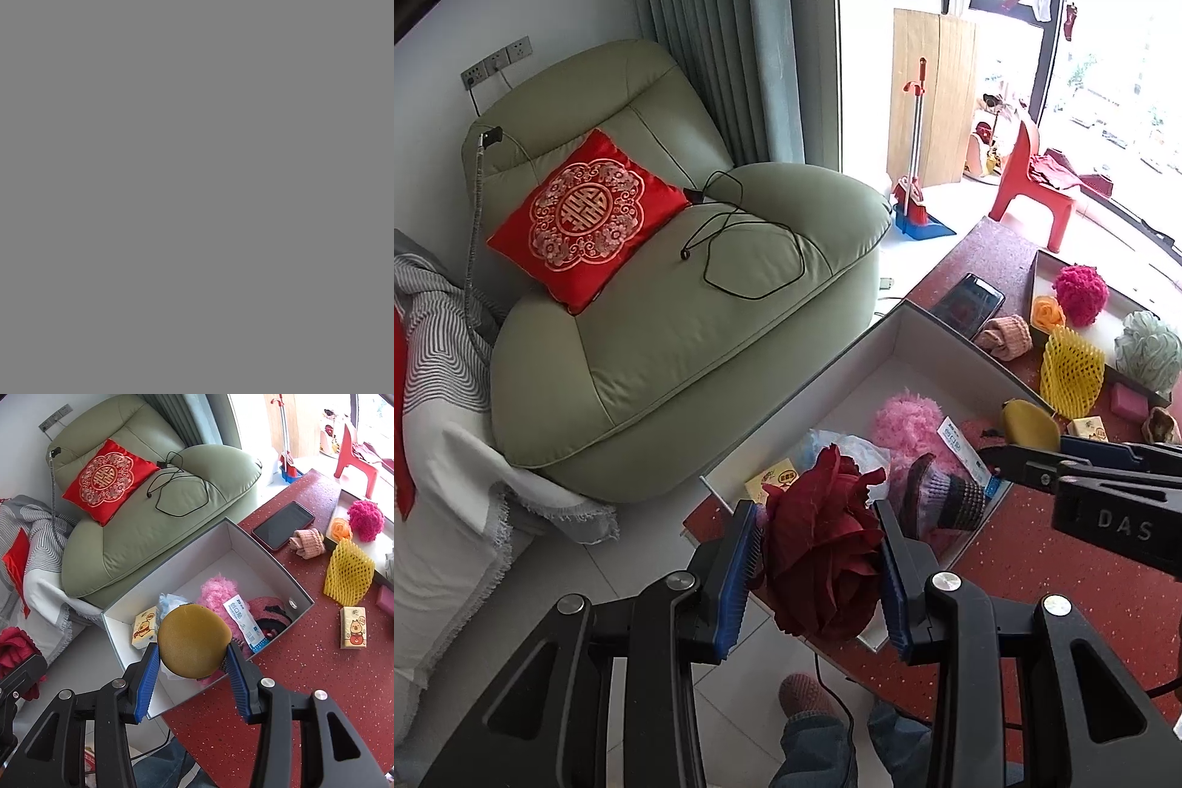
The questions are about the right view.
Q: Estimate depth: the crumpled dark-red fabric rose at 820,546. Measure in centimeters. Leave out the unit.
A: 9.0
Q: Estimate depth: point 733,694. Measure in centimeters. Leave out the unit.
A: 69.0
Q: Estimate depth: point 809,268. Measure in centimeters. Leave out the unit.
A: 72.0
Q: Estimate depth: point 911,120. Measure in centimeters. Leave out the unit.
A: 104.6
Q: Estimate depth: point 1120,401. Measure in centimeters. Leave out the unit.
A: 37.5
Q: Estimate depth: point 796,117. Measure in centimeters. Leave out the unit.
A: 88.7
